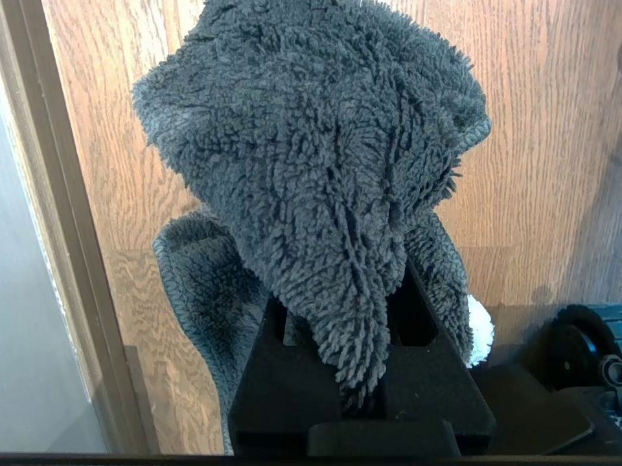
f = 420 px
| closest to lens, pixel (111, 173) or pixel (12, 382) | pixel (12, 382) |
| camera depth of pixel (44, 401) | 0.44 meters |
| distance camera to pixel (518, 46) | 0.43 meters |
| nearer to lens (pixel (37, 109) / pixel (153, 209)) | pixel (37, 109) |
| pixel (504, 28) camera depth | 0.42 meters |
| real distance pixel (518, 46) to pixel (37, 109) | 0.47 meters |
